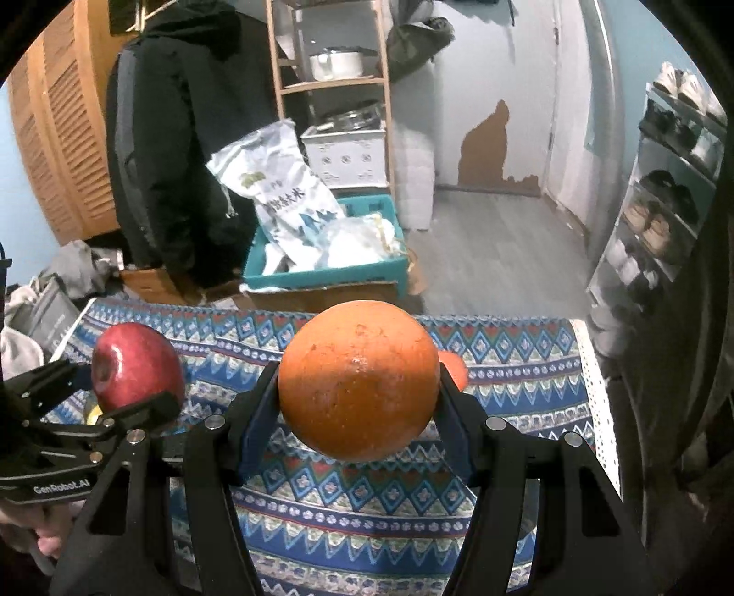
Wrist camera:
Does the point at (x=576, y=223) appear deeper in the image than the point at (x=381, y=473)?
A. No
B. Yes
B.
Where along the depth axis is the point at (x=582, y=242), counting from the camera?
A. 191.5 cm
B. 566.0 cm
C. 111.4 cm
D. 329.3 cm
C.
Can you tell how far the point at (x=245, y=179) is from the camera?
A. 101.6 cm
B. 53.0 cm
B.
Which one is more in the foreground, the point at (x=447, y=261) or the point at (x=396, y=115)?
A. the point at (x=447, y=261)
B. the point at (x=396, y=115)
B.
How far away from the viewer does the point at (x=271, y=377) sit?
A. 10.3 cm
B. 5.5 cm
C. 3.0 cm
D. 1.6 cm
A.
